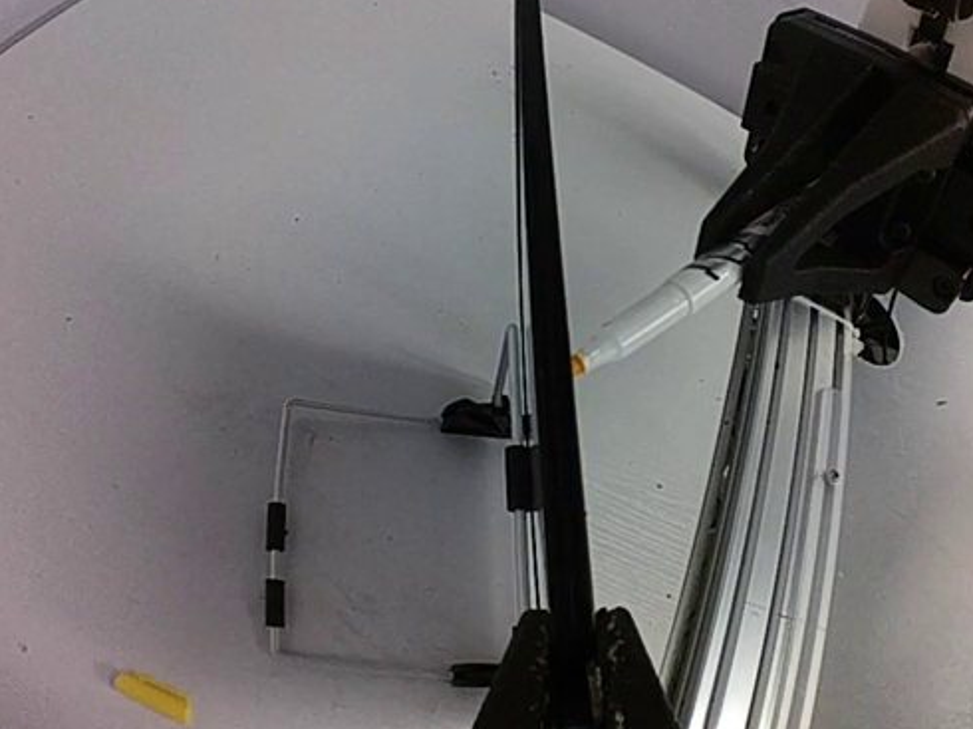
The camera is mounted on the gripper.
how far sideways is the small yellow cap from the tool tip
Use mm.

Maybe 220 mm left.

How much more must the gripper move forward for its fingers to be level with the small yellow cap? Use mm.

Estimated 76 mm.

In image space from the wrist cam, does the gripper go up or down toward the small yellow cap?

Nudge it down.

